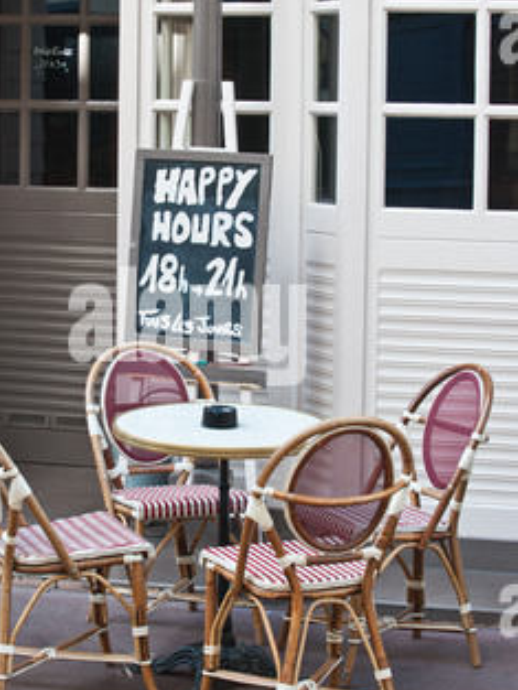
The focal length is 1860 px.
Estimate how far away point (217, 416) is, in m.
6.008
